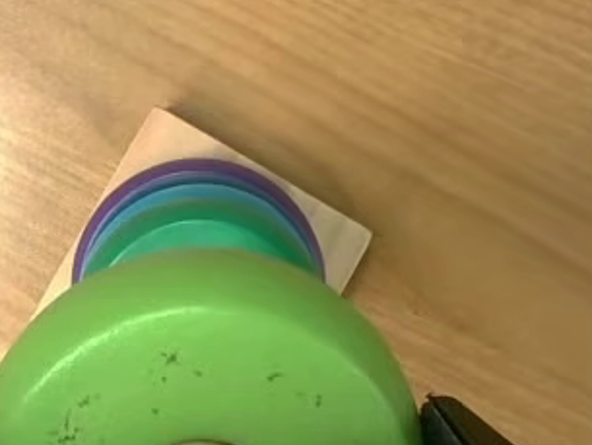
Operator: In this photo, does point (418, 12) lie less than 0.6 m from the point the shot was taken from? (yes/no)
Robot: yes
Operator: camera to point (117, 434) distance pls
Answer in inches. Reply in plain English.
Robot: The camera sees point (117, 434) at a depth of 3.2 in.
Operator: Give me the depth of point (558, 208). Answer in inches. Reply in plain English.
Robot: Relative to the camera, point (558, 208) sits at a depth of 10.9 in.
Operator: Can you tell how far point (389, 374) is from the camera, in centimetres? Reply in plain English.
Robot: In this image, the depth of point (389, 374) is roughly 8.8 cm.
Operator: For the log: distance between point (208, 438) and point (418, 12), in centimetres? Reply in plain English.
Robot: The segment joining point (208, 438) and point (418, 12) has a length of 21.3 cm.
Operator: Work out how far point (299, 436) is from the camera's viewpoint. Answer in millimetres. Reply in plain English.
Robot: Seen from the camera, point (299, 436) lies at a depth of 84 mm.
